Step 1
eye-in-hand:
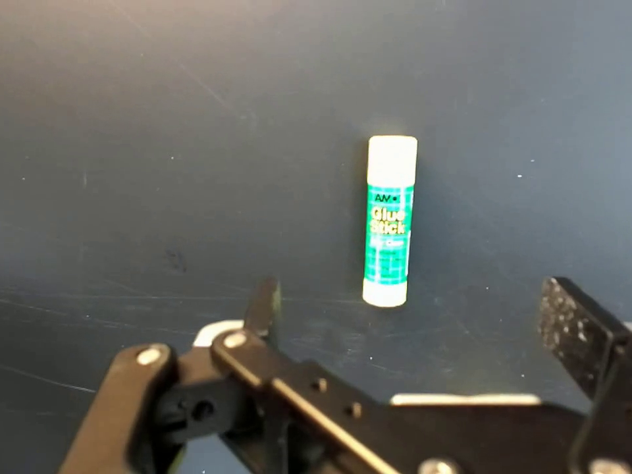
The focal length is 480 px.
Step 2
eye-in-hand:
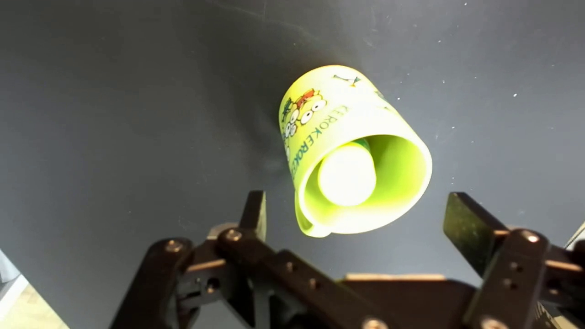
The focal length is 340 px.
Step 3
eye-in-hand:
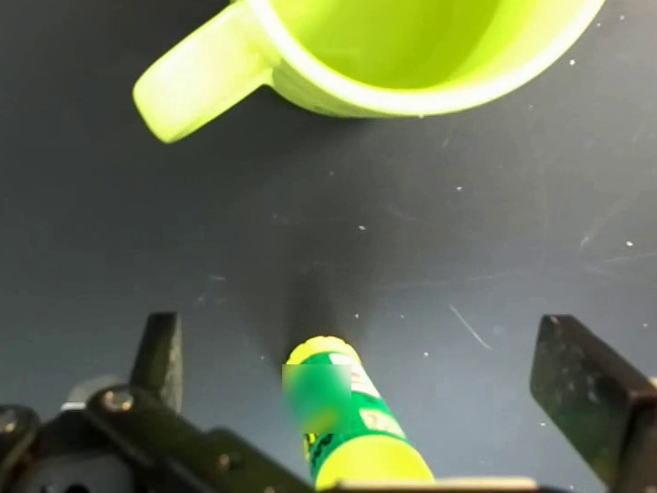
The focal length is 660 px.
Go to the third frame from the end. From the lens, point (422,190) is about 0.341 metres away.
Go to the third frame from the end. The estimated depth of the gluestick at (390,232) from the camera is 0.317 metres.
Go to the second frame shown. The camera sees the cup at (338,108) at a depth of 0.203 metres.
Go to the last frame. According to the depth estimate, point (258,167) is 0.246 metres from the camera.
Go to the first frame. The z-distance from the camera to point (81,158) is 0.348 metres.
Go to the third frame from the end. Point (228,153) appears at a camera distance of 0.342 metres.
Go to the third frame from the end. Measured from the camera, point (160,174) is 0.349 metres away.
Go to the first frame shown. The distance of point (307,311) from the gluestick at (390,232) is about 0.099 metres.
